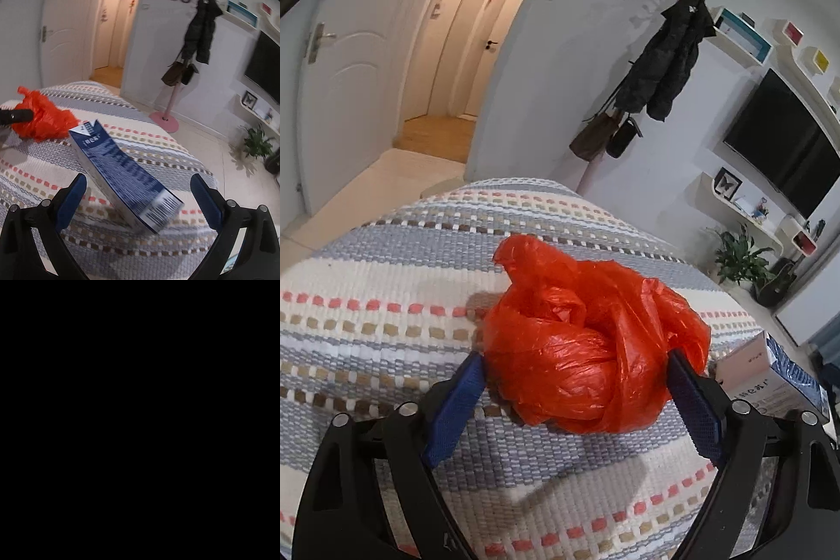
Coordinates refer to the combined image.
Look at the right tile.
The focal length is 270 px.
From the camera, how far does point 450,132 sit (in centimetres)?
196.6

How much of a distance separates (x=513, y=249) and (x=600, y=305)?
0.046 meters

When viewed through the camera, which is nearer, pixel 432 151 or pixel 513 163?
pixel 513 163

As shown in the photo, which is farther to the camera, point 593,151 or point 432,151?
point 432,151

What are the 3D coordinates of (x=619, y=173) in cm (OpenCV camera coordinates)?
(33.9, -62.0, 142.4)

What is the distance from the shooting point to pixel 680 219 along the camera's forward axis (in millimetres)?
1590

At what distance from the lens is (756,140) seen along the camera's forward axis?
42.01 inches

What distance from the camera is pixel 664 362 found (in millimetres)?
100

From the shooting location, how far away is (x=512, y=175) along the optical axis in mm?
1483

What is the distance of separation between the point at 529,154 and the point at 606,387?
1.508 metres

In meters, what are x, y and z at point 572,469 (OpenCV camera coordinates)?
(0.005, 0.091, 0.104)

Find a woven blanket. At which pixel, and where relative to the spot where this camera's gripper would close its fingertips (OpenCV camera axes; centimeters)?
(374, 327), offset (-10.4, -1.3, -1.9)

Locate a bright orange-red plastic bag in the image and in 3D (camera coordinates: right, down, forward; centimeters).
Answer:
(594,349), at (1.3, 2.6, 9.7)

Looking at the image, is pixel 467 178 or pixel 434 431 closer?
pixel 434 431

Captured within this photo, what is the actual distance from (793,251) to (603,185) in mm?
1738

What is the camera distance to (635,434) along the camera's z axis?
12.6 centimetres

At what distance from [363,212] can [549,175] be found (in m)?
1.075

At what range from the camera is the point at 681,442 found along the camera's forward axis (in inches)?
5.09

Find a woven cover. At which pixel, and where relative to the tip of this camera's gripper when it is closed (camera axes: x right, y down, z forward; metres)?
(362,311), offset (-0.115, -0.021, -0.017)

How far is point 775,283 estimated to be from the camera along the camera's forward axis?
68.66 inches
